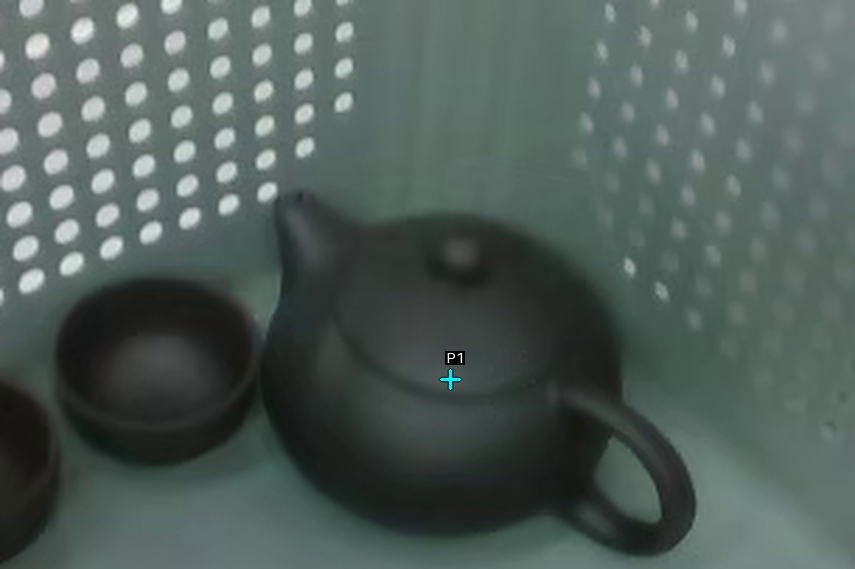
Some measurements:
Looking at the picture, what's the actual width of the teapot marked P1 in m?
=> 0.083m
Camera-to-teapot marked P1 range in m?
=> 0.371m
